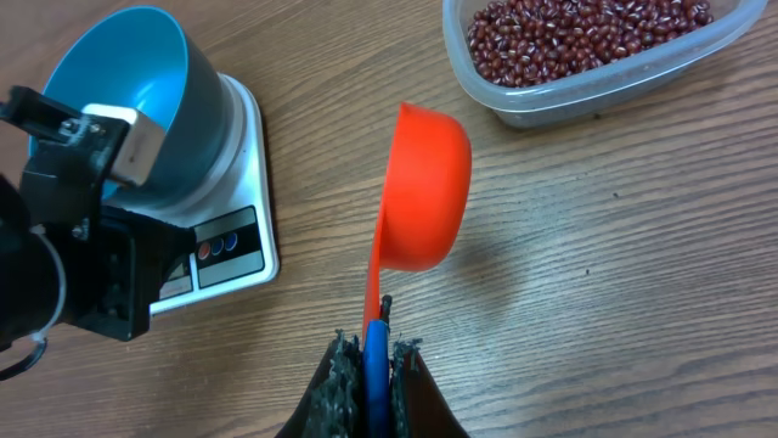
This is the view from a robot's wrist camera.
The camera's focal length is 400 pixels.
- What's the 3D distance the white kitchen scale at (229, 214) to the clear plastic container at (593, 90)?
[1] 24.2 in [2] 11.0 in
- 2
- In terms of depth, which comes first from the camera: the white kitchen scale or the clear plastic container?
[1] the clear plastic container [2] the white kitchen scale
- 1
